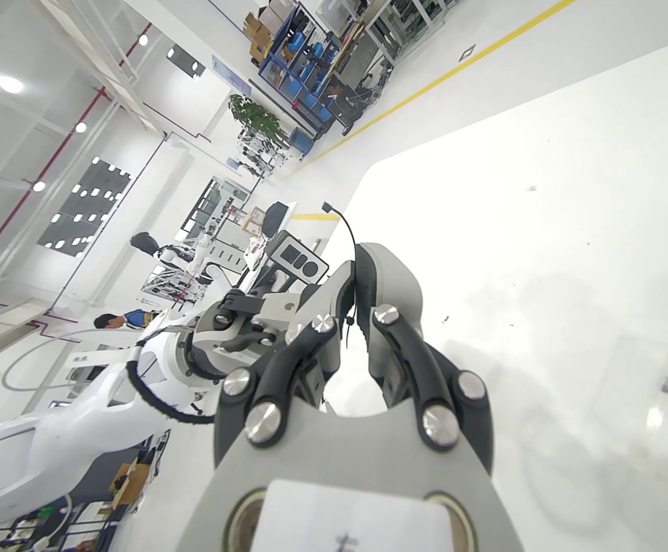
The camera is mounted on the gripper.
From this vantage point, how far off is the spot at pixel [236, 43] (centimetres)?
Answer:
Maybe 370.0 centimetres.
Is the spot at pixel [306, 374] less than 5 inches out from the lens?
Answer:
Yes
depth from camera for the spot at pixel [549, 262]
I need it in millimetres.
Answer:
255 millimetres, roughly.
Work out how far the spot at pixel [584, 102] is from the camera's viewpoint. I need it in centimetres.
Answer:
30.9 centimetres.
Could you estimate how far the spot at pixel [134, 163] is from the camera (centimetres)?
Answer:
Roughly 523.5 centimetres.
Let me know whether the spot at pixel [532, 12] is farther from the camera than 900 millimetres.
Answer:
Yes
